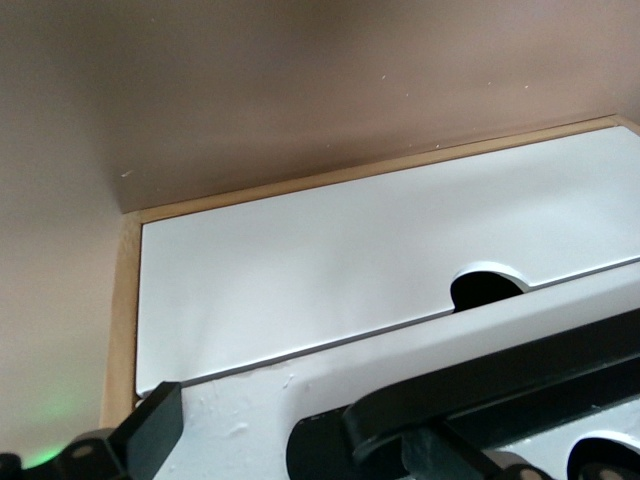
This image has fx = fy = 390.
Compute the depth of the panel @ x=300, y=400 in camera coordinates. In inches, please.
Roughly 6.0 inches.
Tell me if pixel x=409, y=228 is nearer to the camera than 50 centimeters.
Yes.
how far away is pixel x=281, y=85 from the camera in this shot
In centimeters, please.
Roughly 19.1 centimeters.
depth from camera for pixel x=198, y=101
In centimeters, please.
Roughly 18.6 centimeters.
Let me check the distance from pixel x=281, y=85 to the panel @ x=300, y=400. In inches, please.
Roughly 5.8 inches.
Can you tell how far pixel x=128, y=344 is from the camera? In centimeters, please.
Roughly 17.3 centimeters.
